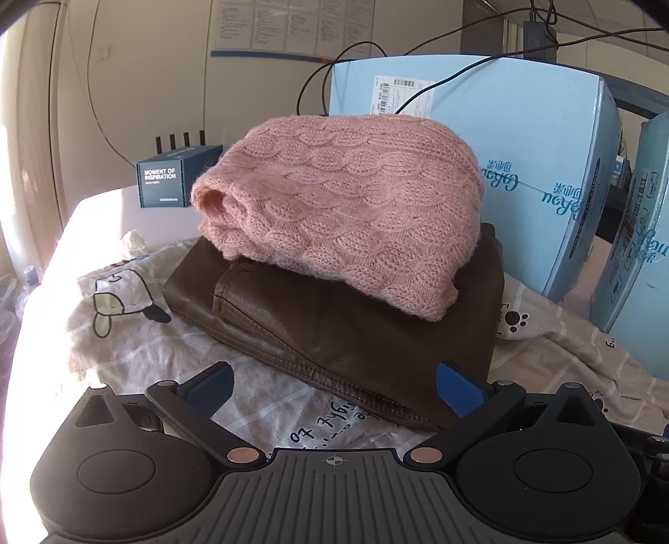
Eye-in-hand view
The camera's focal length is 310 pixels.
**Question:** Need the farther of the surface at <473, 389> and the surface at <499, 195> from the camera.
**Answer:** The surface at <499, 195>

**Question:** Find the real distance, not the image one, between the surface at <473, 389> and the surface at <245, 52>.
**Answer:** 80.3 inches

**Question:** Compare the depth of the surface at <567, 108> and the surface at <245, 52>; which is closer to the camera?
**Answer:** The surface at <567, 108>

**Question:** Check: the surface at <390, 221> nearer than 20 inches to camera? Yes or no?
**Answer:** Yes

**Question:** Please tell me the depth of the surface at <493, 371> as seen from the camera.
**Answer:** 8.7 inches

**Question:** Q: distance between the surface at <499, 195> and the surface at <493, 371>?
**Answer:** 8.0 inches

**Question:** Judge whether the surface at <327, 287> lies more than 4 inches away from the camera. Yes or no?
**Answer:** Yes

